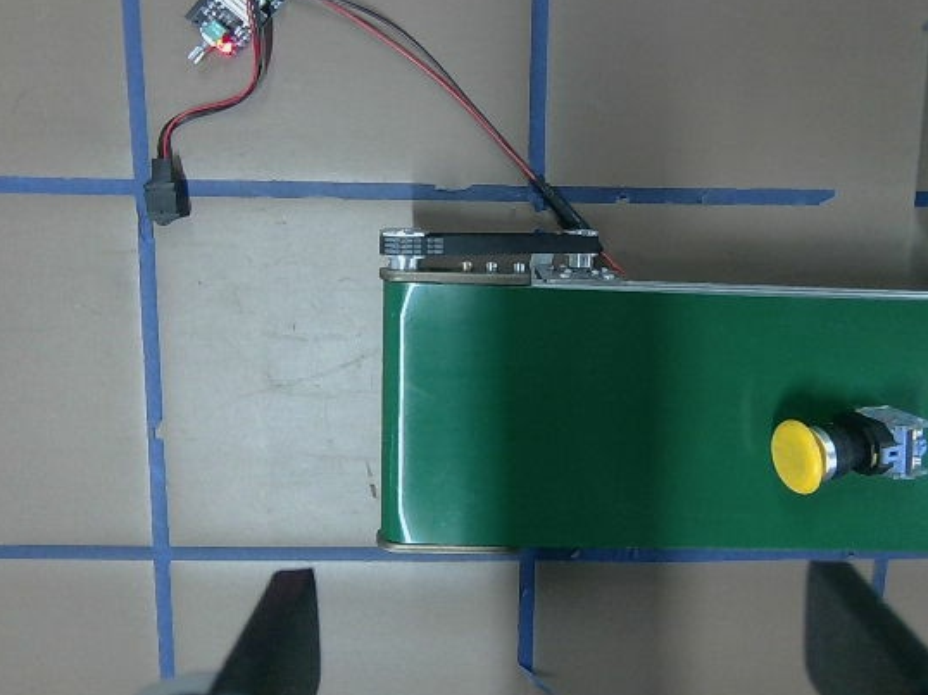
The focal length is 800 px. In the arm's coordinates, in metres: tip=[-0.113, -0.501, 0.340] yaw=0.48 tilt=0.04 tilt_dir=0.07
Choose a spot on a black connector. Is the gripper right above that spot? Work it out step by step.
Black connector: at (168, 190)
Spot straight below the gripper: (499, 338)
Offset right in the picture ≈ -0.190 m
Offset up in the picture ≈ 0.083 m
Picture right, in the arm's axes = (cos(yaw), sin(yaw)) = (cos(0.48), sin(0.48)) = (0.887, 0.462)
Picture up, in the arm's axes = (-sin(yaw), cos(yaw)) = (-0.462, 0.887)
Move = offset right * picture right + offset up * picture up = -0.190 * (0.887, 0.462) + 0.083 * (-0.462, 0.887) = (-0.207, -0.014) m
Goal = tip + move = (-0.113, -0.501) + (-0.207, -0.014) = (-0.320, -0.515) m
Length of the move = sqrt((-0.207)^2 + (-0.014)^2) = 0.207 m
Lined up (within 0.02 m)? 0.207 >= 0.02, so no
